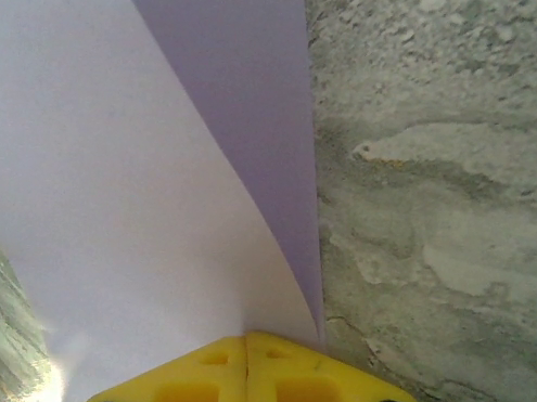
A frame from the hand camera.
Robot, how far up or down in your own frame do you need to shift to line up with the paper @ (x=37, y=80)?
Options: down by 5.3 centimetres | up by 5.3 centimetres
up by 5.3 centimetres
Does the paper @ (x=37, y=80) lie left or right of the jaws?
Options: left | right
left
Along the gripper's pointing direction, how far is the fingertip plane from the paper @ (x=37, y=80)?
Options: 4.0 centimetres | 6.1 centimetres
4.0 centimetres
